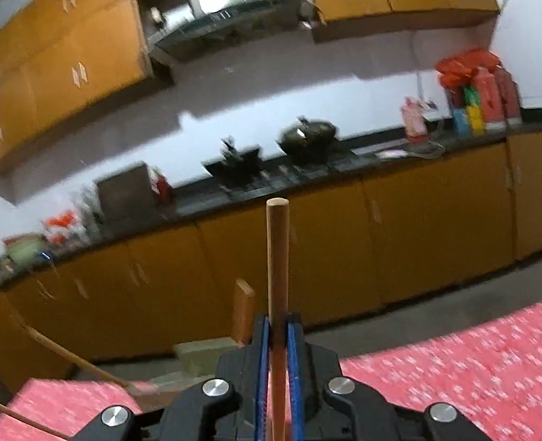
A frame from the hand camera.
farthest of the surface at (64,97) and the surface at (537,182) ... the surface at (64,97)
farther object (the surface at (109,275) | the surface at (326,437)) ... the surface at (109,275)
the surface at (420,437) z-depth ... 0.06 m
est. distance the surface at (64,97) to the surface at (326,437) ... 2.05 m
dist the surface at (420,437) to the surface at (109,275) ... 1.73 m
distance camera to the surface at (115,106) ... 1.80 m
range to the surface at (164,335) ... 1.61 m
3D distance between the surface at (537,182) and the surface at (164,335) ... 2.16 m
